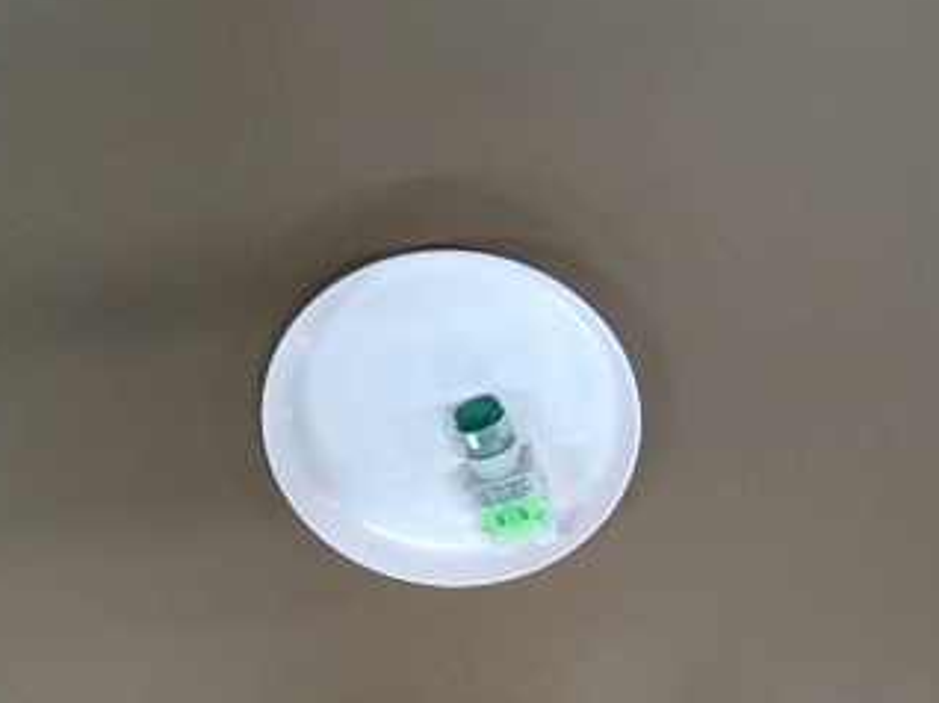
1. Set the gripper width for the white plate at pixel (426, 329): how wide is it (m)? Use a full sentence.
The physical width of the white plate at pixel (426, 329) comes out to 0.184 metres.
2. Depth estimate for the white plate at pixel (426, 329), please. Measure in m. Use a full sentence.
The range from the camera to the white plate at pixel (426, 329) is 0.547 metres.
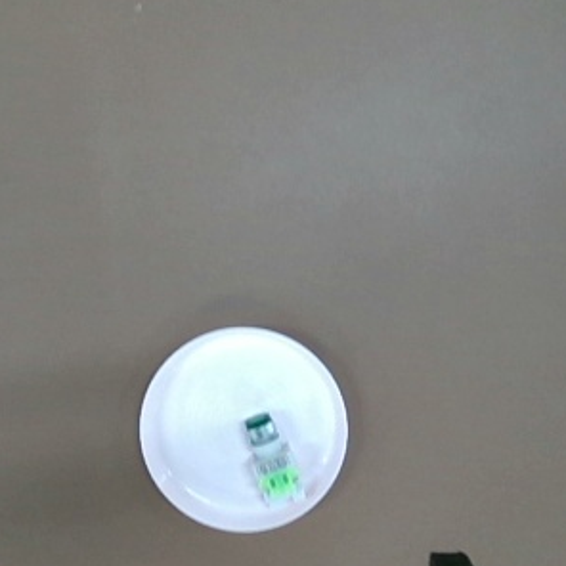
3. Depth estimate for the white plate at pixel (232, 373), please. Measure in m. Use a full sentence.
The range from the camera to the white plate at pixel (232, 373) is 0.665 metres.
